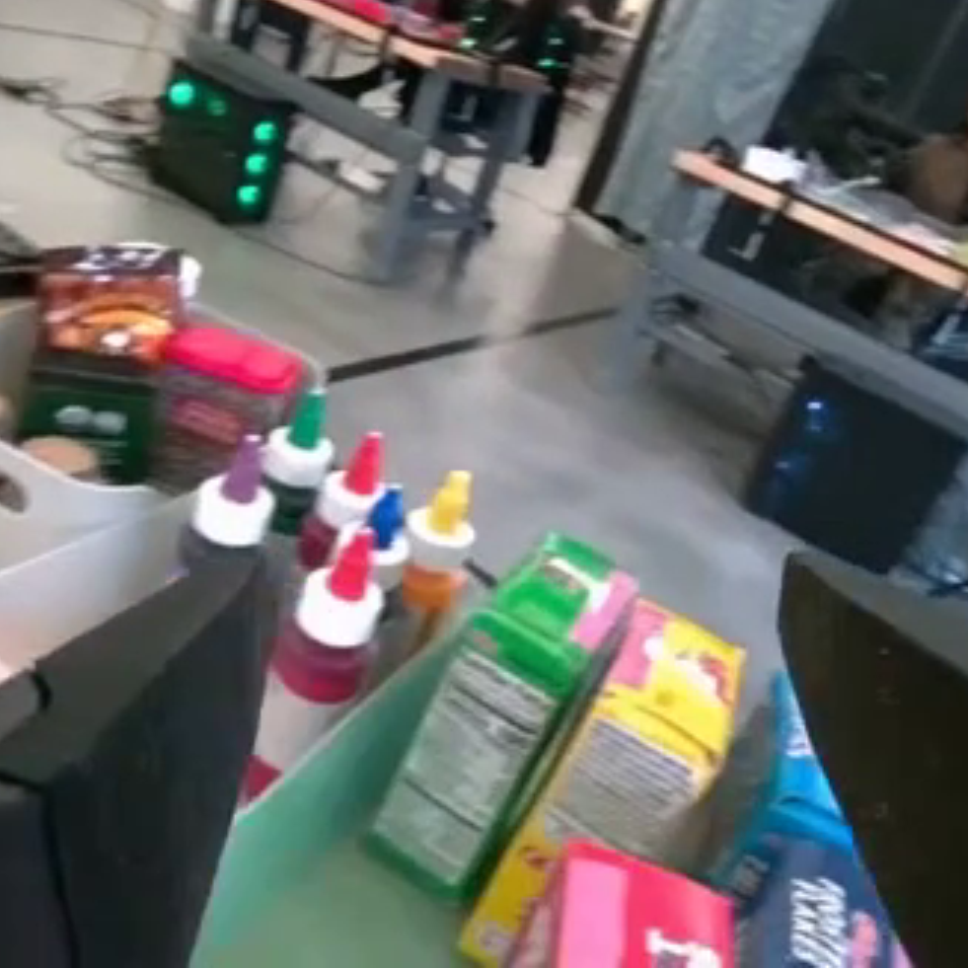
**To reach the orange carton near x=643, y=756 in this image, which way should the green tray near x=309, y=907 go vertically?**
up

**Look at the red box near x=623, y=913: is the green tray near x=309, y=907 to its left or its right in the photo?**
left

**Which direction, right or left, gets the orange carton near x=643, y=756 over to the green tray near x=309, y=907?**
left

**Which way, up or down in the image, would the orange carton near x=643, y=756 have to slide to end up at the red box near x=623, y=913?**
down

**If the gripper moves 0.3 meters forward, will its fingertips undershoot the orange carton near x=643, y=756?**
nope

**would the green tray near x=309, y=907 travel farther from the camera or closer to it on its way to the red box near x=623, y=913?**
closer

